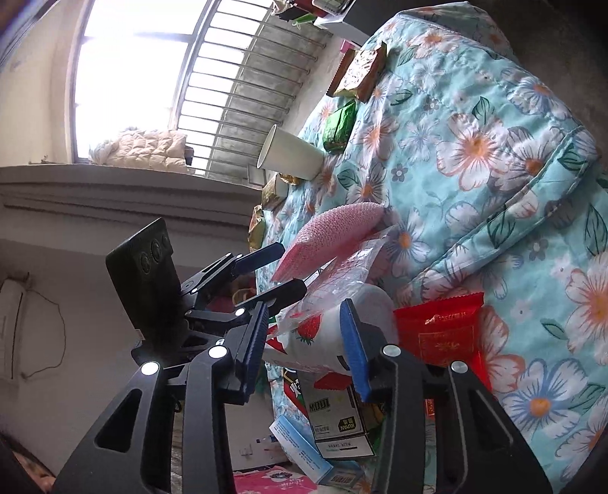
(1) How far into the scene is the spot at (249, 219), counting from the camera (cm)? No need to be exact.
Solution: ~151cm
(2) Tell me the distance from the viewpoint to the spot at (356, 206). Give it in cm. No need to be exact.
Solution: ~21cm
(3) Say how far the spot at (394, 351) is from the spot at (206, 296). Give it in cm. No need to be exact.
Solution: ~18cm
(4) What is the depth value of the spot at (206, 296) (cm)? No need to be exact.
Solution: ~21cm
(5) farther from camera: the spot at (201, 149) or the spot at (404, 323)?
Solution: the spot at (201, 149)
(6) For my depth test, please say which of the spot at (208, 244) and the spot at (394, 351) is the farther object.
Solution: the spot at (208, 244)
